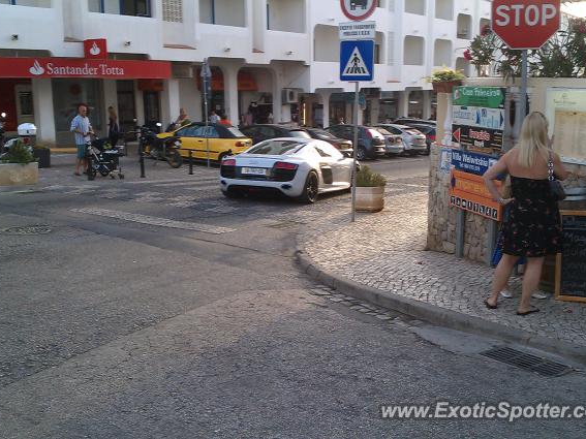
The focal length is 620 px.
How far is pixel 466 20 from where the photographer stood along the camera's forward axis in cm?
5022

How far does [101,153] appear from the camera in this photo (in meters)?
16.6

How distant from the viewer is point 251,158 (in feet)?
42.8

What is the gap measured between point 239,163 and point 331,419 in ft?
31.0

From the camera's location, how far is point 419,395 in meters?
4.39

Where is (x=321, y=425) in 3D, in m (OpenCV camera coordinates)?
(0.18, 1.30, 3.96)

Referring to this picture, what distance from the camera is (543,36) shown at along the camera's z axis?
609cm

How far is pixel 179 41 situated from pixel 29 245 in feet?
68.1

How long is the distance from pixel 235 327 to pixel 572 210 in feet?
11.6

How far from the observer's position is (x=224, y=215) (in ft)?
38.4

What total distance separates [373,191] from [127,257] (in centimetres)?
524

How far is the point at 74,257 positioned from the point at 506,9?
5.99m

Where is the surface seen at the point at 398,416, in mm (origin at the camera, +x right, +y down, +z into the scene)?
(692, 1296, 4092)

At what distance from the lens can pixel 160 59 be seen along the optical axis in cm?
2679

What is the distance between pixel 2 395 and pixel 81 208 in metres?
8.24

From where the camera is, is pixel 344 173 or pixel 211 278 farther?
pixel 344 173

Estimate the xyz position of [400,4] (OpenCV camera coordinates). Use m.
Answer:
(7.09, -14.18, 41.09)

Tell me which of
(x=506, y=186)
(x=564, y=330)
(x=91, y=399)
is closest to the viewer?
(x=91, y=399)

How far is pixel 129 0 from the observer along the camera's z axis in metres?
27.3

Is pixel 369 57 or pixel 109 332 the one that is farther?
pixel 369 57

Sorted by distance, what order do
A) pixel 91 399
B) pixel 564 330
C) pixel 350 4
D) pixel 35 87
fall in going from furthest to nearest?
pixel 35 87
pixel 350 4
pixel 564 330
pixel 91 399

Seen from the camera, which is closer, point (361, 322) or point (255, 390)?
point (255, 390)

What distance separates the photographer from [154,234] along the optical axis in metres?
9.85
